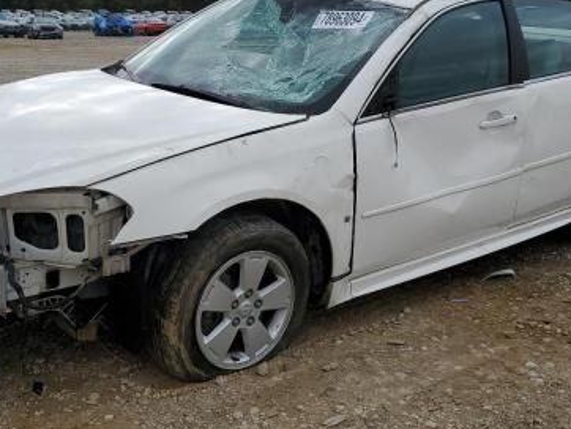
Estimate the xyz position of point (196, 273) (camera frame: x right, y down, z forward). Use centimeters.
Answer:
(-34, 22, 302)

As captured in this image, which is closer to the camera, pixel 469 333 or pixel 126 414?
pixel 126 414

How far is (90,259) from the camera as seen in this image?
9.45ft

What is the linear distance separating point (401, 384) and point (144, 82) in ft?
6.22

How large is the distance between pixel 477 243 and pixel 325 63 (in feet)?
4.18

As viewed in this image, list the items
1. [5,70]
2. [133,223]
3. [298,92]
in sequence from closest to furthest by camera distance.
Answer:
1. [133,223]
2. [298,92]
3. [5,70]

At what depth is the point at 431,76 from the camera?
3728mm

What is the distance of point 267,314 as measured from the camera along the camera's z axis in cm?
338

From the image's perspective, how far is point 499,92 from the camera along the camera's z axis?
13.1 feet

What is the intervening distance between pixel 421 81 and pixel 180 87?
113cm

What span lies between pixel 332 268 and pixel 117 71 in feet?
5.54

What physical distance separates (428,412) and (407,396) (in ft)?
0.43

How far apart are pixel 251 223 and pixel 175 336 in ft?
1.75

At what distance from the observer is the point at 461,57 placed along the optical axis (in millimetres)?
3887

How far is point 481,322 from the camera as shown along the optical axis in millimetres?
3963

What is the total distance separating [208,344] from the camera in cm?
318

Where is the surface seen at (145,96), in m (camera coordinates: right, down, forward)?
(-0.64, -0.54, 3.59)

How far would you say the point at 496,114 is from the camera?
157 inches

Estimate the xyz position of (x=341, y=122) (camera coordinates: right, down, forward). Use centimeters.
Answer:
(24, -39, 338)

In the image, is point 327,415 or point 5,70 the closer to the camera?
point 327,415

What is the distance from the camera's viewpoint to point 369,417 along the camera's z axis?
3.07 metres

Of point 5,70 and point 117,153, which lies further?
point 5,70

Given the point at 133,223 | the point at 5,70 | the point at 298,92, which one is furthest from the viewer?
the point at 5,70
